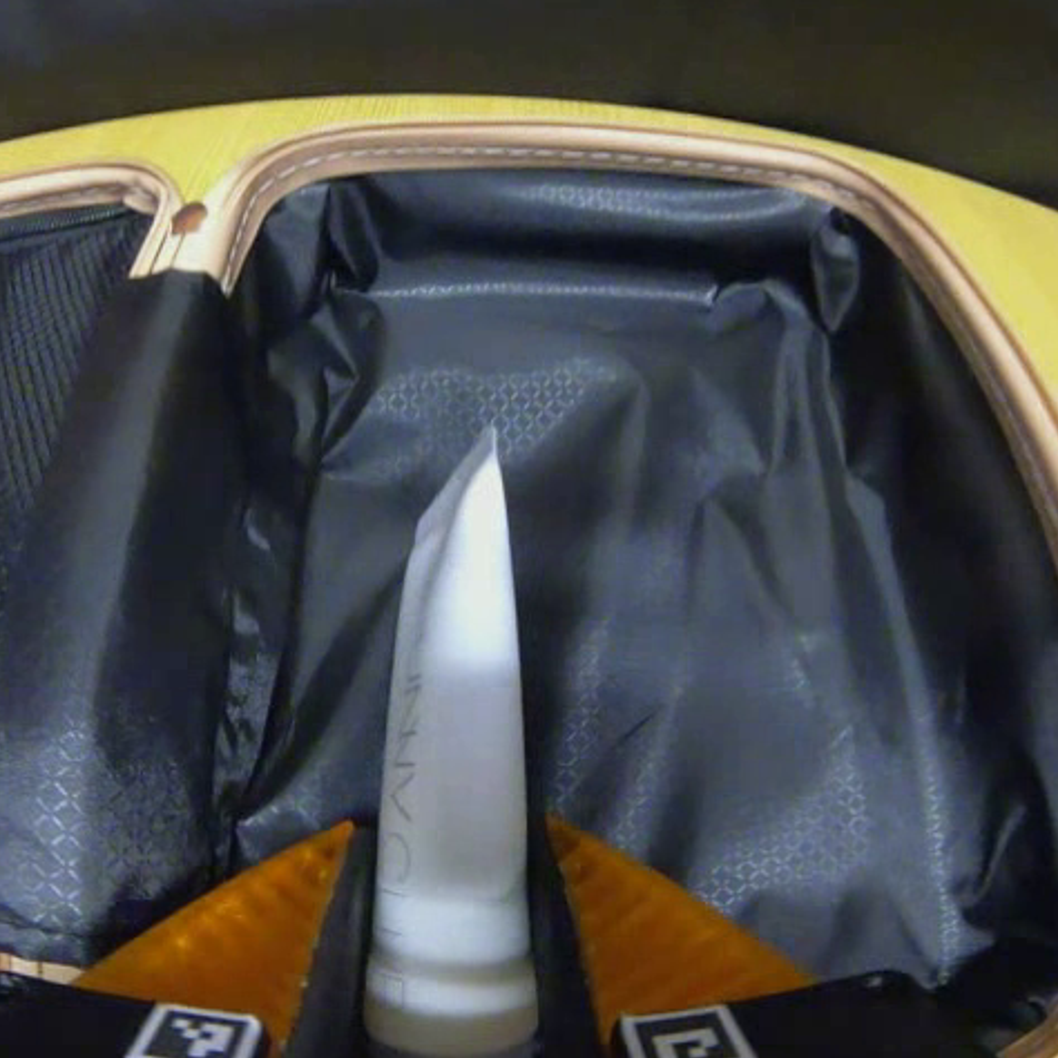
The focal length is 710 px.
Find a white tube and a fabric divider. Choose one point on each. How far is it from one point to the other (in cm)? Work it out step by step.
White tube: at (456, 728), depth: about 12.7 cm
Fabric divider: at (117, 597), depth: about 10.7 cm
Difference across the image: about 6.3 cm
Depth difference = 12.7 - 10.7 = 2.0 cm
Total distance = sqrt(difference across the image^2 + depth difference^2) = sqrt(6.3^2 + 2.0^2) = 6.6 cm
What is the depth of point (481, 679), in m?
0.133
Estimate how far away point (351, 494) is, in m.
0.184
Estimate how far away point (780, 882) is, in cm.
14.3
